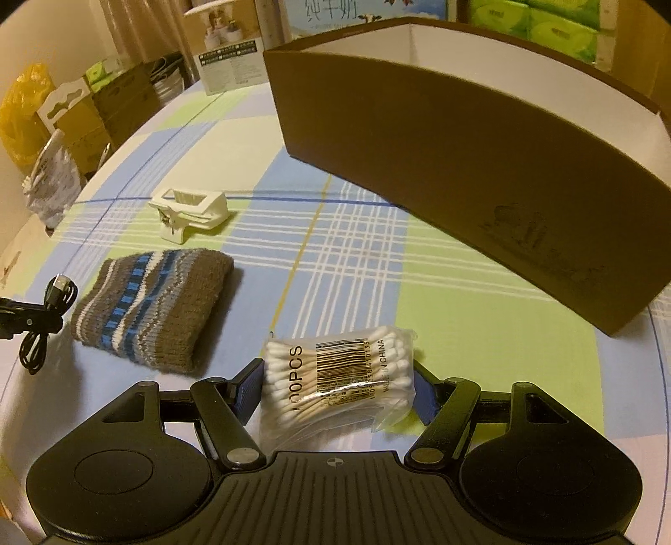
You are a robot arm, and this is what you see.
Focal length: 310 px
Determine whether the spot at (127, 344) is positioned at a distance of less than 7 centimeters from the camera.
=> No
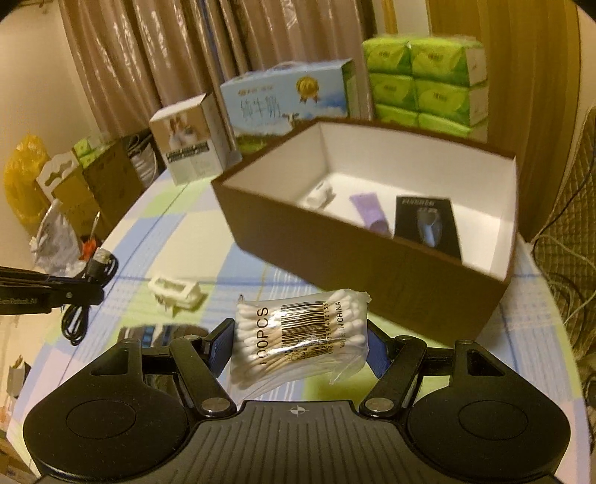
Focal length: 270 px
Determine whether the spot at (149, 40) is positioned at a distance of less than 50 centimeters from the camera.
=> No
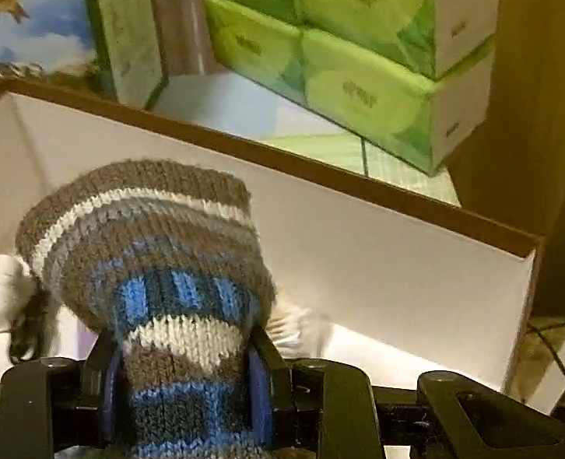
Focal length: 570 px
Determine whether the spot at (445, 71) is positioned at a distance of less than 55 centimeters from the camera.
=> Yes
